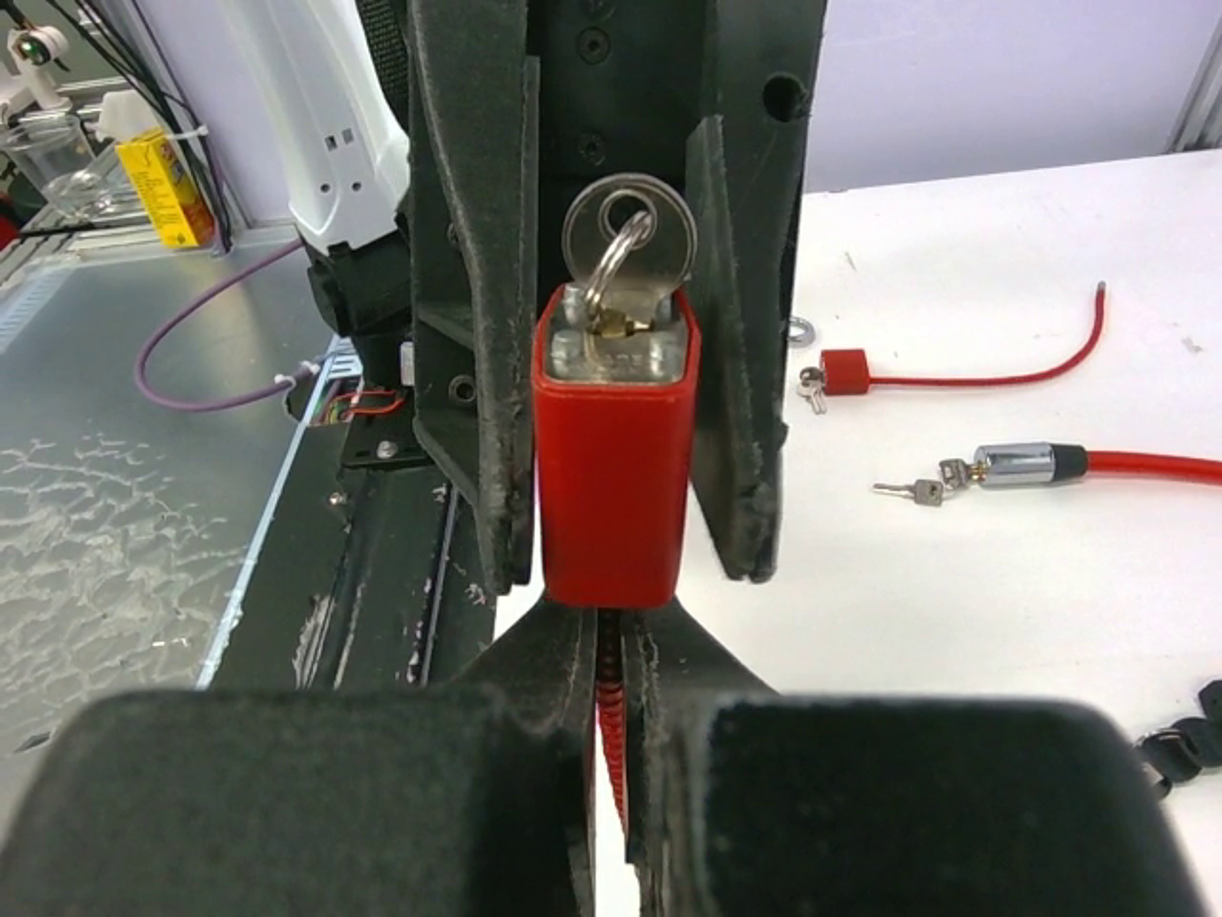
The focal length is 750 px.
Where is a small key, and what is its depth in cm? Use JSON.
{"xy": [927, 491], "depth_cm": 45.9}
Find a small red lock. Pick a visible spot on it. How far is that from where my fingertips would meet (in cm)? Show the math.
Where the fingertips would meet: pixel (614, 560), depth ~ 14.9 cm
Small red lock: pixel (613, 440), depth ~ 8.2 cm
Forward = object depth - fingertip depth = 8.2 - 14.9 = -6.7 cm
Right of the fingertips ~ 0.0 cm
Down from the fingertips ~ -2.1 cm
Total distance = sqrt(forward**2 + right**2 + down**2) = sqrt((-6.7)**2 + 0.0**2 + (-2.1)**2) = 7.0 cm
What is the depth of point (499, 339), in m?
0.096
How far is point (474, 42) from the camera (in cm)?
11.7
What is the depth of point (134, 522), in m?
0.519
